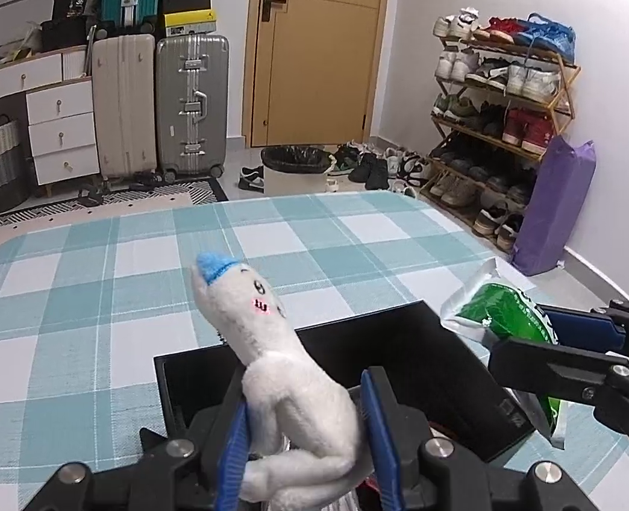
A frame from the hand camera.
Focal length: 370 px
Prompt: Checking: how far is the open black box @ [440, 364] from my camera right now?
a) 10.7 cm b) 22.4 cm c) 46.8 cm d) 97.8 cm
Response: b)

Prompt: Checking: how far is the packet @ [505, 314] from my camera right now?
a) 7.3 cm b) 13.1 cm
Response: b)

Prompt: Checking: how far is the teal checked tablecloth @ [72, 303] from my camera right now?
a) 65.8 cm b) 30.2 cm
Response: b)

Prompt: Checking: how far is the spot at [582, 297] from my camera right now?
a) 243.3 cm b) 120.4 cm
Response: b)

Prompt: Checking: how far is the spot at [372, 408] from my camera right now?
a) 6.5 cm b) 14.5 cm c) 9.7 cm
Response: c)

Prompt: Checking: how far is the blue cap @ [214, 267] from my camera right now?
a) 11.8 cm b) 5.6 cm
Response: a)

